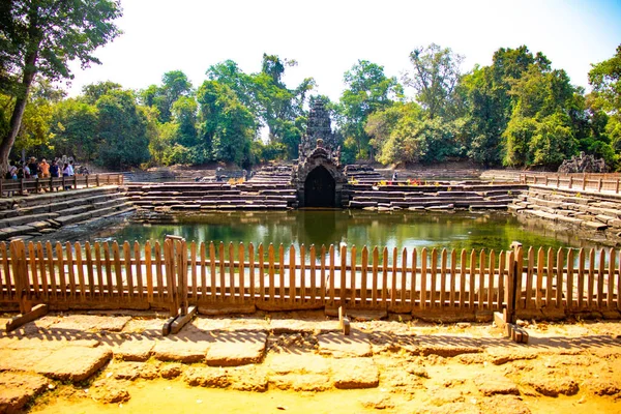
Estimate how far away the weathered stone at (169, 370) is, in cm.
402.0
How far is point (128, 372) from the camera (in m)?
4.016
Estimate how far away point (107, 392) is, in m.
3.662
